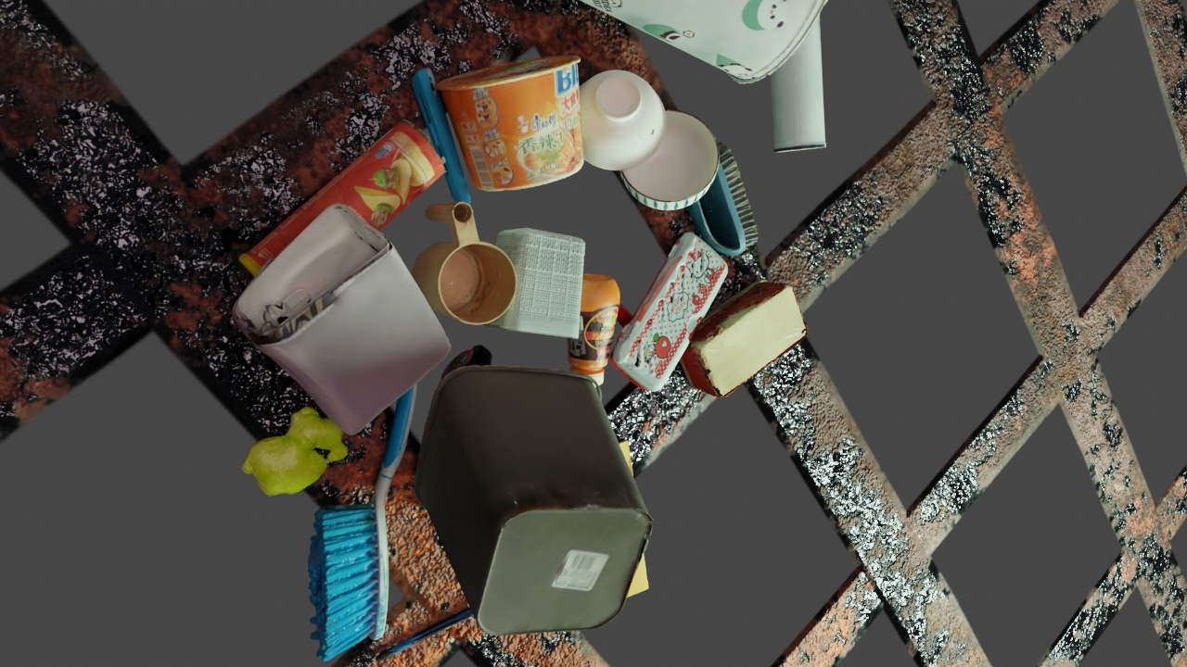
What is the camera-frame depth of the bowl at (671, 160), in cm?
100.4
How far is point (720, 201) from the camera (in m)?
1.034
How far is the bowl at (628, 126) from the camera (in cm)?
94.7
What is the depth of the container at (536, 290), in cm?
94.3
